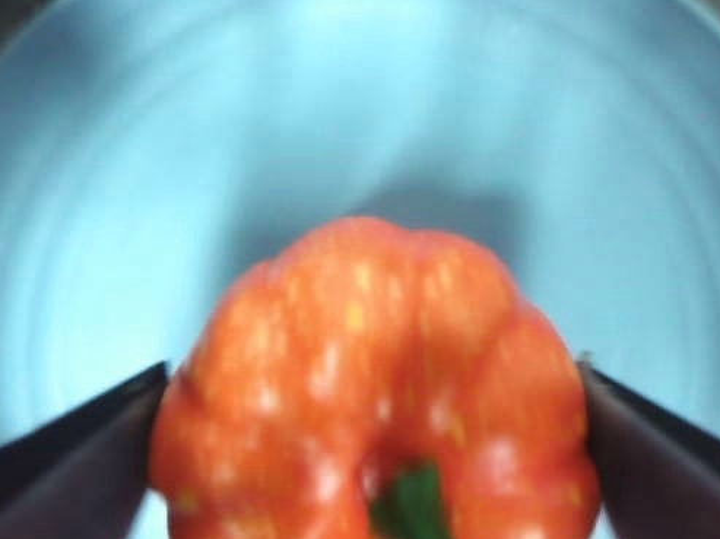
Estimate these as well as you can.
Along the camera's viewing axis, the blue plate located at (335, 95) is 15.6 centimeters out.
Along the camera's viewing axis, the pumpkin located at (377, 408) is 10.2 centimeters out.
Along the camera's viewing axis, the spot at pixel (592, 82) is 14.8 centimeters out.
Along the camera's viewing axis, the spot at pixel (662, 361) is 15.6 centimeters out.
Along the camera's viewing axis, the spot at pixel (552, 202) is 15.5 centimeters out.
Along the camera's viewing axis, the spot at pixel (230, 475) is 10.2 centimeters out.
